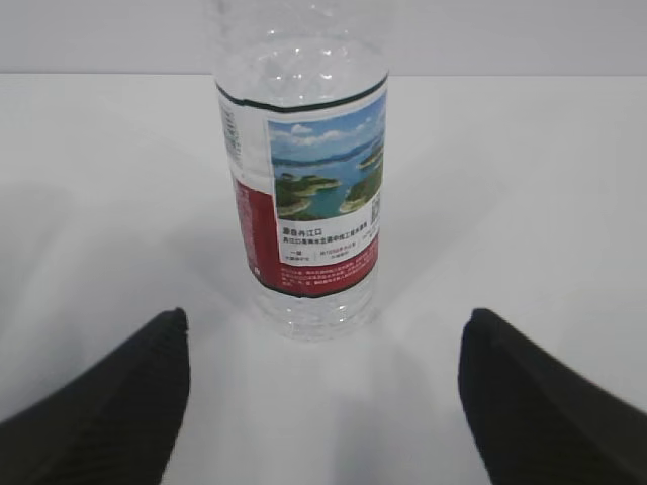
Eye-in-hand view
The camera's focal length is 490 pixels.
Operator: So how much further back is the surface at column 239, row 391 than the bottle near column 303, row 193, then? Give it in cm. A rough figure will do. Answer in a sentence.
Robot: The camera's distance to the surface at column 239, row 391 is greater than its distance to the bottle near column 303, row 193 by 4 centimetres.
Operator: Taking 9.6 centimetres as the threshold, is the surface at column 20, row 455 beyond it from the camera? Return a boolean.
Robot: false
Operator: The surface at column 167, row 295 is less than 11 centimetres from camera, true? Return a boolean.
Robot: false
